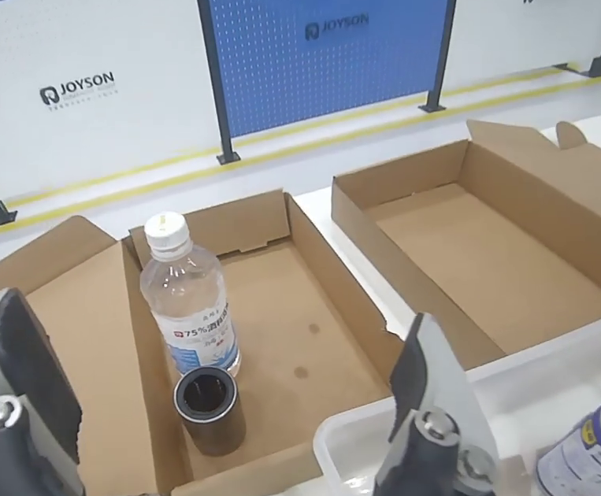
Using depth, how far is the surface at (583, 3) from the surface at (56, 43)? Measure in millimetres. About 3296 mm
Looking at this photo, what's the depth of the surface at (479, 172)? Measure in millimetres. About 582 mm
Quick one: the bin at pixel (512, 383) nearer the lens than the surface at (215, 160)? Yep
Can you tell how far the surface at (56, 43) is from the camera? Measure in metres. About 1.772 m
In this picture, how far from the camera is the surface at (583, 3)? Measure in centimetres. About 286.0 cm
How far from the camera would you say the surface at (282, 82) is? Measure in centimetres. About 240.0 cm
